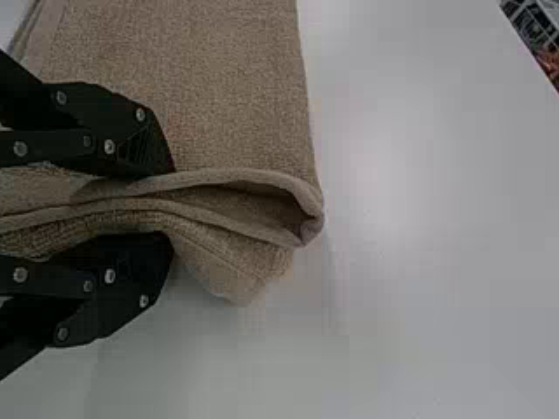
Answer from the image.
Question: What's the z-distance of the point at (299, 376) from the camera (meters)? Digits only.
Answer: 0.180

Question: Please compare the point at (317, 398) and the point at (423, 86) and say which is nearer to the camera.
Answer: point at (317, 398)

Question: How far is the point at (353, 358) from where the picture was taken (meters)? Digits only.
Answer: 0.192

